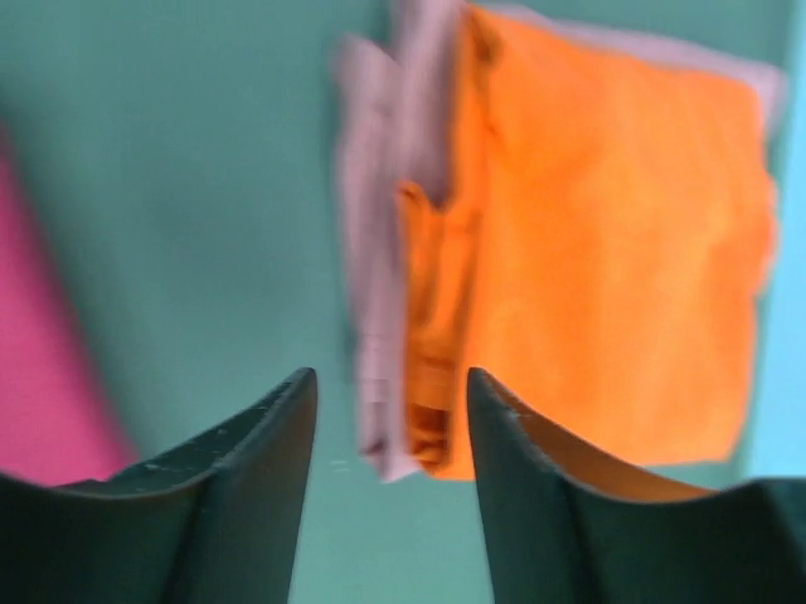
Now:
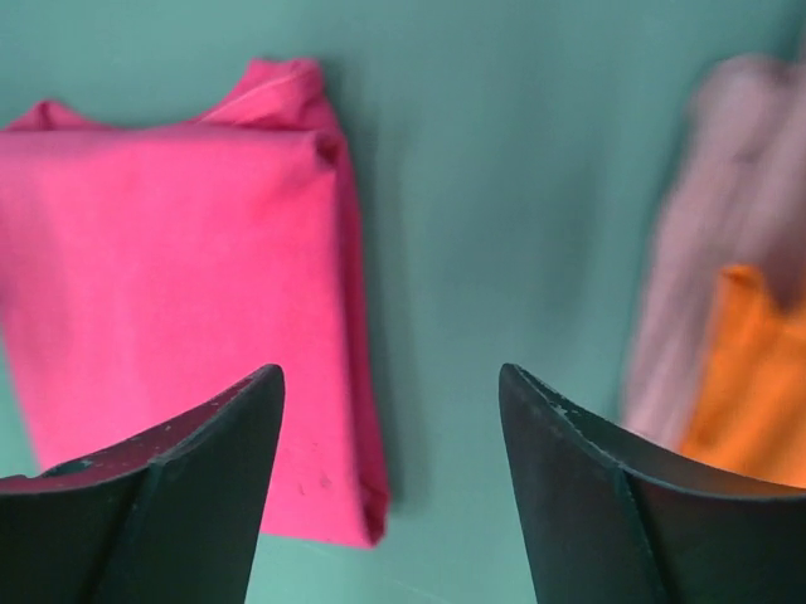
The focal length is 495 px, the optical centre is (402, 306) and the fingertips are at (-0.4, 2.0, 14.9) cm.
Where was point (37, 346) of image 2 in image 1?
out of view
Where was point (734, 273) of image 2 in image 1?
[405, 189]
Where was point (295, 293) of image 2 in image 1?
out of view
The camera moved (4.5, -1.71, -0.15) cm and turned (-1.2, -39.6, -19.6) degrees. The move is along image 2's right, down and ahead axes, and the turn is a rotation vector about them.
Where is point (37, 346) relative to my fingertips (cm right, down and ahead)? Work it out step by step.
Match in image 1: out of view, so can't triangulate
Depth by eye ≈ 27.3 cm
Right of the camera ≈ -20.5 cm
Down from the camera ≈ 2.3 cm
Offset = (right, down, depth) - fingertips = (-20.5, 2.3, 27.3) - (-0.4, 2.0, 14.9) = (-20.1, 0.3, 12.4) cm
Would the fingertips close on that exact spot? no
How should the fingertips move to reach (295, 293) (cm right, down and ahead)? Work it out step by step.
Match in image 1: out of view, so can't triangulate
Depth by eye ≈ 21.2 cm
Right of the camera = (x - centre x) × depth / focal length = (295 - 402) × 21.2 / 495 = -4.6 cm
Down from the camera = (y - centre y) × depth / focal length = (293 - 306) × 21.2 / 495 = -0.6 cm
Offset = (right, down, depth) - fingertips = (-4.6, -0.6, 21.2) - (-0.4, 2.0, 14.9) = (-4.2, -2.6, 6.3) cm
Would the fingertips close on that exact spot? no
